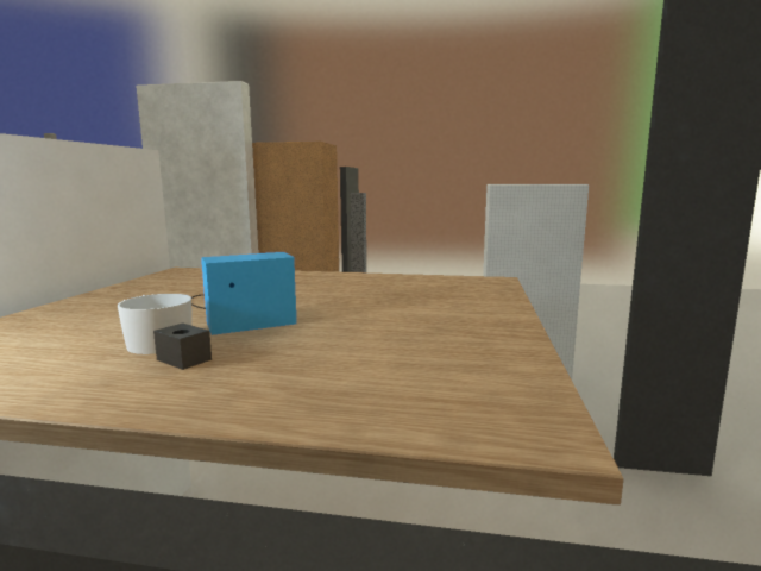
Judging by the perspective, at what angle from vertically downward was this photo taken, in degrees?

around 78 degrees

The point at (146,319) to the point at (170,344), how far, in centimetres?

around 7.4 cm

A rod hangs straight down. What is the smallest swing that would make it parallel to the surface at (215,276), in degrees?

around 0 degrees

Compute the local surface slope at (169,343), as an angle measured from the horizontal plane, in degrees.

around 89 degrees

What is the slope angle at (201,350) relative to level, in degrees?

around 90 degrees

